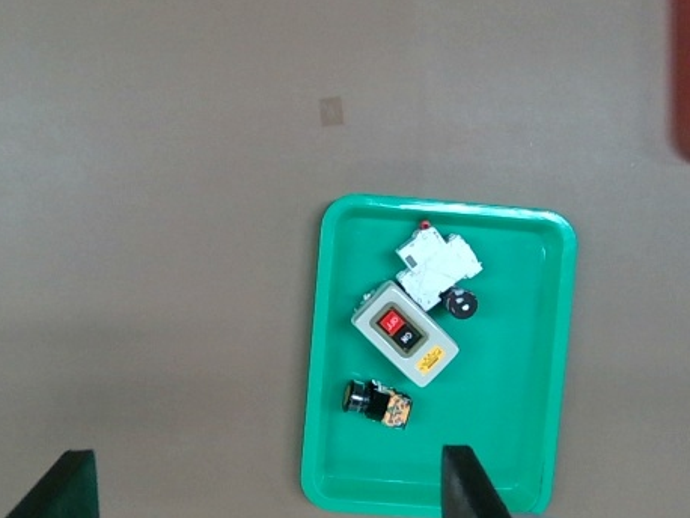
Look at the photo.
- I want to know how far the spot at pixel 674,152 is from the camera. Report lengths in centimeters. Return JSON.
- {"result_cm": 63.7}
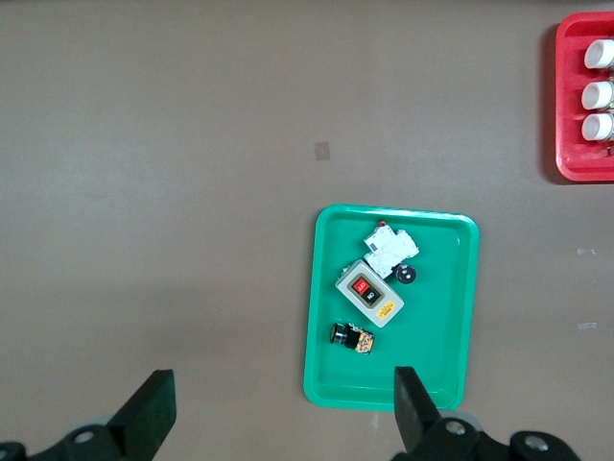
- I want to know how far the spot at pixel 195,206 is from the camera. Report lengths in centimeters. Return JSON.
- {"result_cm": 61.7}
